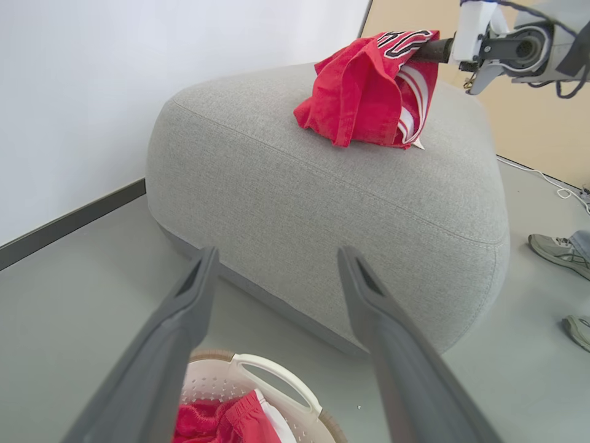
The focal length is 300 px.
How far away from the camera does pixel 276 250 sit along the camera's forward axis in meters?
0.422

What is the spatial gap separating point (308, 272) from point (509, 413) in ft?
1.611

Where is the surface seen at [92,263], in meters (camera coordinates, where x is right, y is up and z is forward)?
(-0.393, -0.081, 0.565)

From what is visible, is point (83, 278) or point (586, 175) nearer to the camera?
point (83, 278)

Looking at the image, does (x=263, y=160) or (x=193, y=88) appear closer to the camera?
(x=263, y=160)

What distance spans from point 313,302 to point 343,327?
0.188 feet

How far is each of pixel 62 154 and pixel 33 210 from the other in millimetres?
118

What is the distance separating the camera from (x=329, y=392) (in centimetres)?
49.9

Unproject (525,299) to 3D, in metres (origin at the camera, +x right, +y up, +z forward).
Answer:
(0.614, -0.209, 0.806)

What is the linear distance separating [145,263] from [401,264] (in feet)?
1.612

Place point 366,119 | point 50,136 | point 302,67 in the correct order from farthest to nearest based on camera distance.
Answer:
point 302,67 → point 50,136 → point 366,119

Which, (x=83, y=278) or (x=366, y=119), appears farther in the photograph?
(x=83, y=278)

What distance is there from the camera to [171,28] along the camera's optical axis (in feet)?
1.922

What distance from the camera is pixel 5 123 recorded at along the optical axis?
41.2 cm

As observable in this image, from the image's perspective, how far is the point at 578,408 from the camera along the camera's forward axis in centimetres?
59.1

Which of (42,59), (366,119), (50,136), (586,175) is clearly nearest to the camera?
(366,119)

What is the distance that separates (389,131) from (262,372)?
43.4 cm

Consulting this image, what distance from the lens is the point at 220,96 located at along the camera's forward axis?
1.431ft

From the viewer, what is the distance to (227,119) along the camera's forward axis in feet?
1.347

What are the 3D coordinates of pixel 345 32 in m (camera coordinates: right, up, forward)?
(0.257, 0.953, 1.472)

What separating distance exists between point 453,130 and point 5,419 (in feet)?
2.609

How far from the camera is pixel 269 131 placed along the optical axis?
1.303 ft

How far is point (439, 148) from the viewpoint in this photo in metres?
0.439
